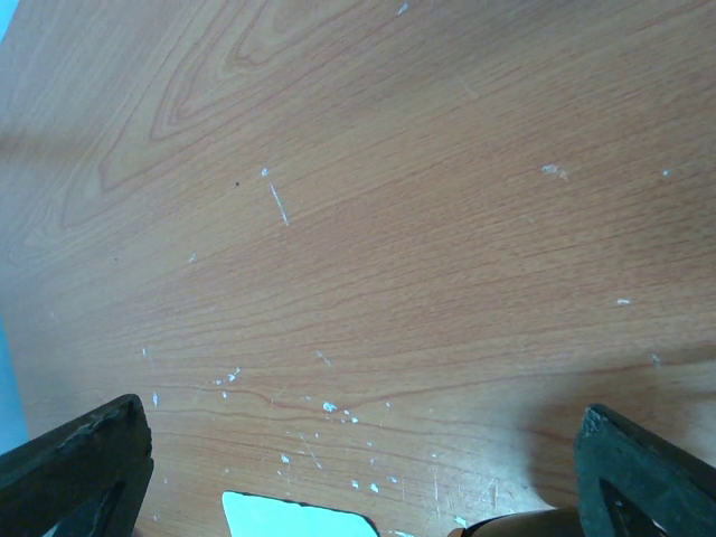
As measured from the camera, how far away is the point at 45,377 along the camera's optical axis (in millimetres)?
521

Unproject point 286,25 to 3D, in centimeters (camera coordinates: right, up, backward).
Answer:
(-3.3, 11.3, -20.3)

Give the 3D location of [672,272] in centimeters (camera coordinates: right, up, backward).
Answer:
(9.1, -0.2, -12.5)

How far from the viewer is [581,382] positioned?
14.5 centimetres

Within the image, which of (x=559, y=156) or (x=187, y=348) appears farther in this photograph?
(x=187, y=348)

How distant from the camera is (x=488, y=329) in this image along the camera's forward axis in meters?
0.16

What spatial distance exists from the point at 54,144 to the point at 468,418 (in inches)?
17.01

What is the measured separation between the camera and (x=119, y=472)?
83 millimetres

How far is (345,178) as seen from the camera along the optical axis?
195 mm

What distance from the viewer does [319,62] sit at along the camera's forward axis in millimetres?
194

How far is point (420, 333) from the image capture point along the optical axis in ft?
0.60

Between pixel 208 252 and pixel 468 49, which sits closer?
pixel 468 49

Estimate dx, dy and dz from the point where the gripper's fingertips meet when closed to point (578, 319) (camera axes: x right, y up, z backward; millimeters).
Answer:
(71, 15, -47)

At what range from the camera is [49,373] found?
50.6 centimetres

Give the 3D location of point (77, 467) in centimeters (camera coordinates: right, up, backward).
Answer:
(-4.7, -3.3, -7.2)

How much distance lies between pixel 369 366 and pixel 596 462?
122 mm

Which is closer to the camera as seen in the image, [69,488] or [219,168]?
[69,488]

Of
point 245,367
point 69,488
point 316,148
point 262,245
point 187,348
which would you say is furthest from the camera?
point 187,348

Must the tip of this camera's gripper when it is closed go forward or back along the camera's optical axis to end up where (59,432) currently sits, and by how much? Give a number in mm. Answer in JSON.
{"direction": "back", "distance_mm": 21}

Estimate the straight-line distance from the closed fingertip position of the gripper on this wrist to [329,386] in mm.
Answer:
128

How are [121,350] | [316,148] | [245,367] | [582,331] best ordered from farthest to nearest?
[121,350]
[245,367]
[316,148]
[582,331]

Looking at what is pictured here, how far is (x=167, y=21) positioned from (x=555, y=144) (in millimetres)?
241

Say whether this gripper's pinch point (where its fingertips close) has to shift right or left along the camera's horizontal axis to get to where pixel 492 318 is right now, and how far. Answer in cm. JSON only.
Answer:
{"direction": "right", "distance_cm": 4.8}

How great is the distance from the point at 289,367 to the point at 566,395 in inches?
5.51

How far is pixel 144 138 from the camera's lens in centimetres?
29.7

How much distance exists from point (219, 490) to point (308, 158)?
239mm

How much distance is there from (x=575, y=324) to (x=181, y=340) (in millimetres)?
255
